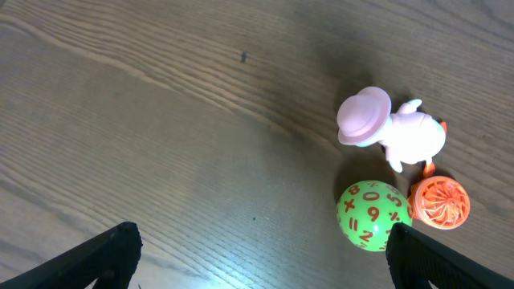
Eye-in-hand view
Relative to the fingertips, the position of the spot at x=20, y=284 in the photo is lower.
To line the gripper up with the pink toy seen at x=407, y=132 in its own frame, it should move 149 millimetres to the right and 30 millimetres down.
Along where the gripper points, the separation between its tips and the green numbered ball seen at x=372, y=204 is 110 millimetres.
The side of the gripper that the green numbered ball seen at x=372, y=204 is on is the right.
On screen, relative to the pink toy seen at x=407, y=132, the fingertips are lower.
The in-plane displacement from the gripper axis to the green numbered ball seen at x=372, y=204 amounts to 100 millimetres to the right and 74 millimetres down.
